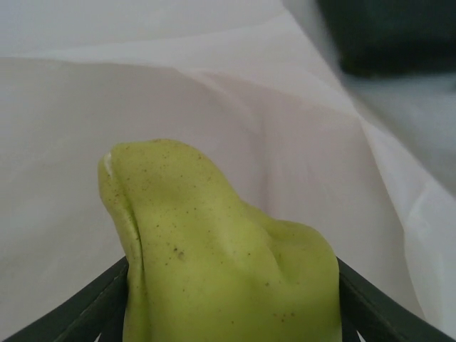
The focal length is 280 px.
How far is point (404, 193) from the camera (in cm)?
19.3
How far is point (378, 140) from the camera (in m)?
0.21
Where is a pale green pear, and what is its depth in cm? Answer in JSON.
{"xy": [222, 272], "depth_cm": 7.0}
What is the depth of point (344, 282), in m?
0.07
